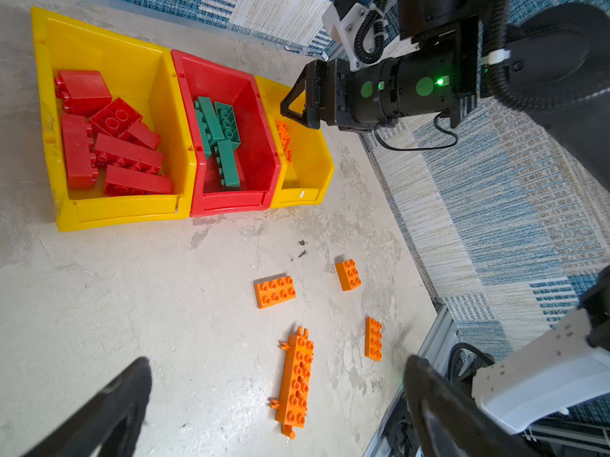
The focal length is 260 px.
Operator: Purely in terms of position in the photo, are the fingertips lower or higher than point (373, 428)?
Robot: Higher.
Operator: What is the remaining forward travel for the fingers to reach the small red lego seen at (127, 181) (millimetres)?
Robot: Approx. 198 millimetres.
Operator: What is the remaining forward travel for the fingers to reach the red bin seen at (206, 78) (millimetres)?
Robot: Approx. 326 millimetres.
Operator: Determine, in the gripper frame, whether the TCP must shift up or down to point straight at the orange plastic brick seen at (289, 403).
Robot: Down.
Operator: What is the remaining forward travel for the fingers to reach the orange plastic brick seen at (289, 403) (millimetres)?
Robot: Approx. 128 millimetres.
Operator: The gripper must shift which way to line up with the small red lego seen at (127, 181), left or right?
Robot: Left.
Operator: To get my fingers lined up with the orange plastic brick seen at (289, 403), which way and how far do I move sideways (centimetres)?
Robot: 1.9 centimetres right.
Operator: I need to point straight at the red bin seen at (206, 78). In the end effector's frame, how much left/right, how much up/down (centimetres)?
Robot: 8.9 centimetres left; 9.3 centimetres up.
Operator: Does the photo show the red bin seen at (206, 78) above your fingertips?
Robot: Yes.
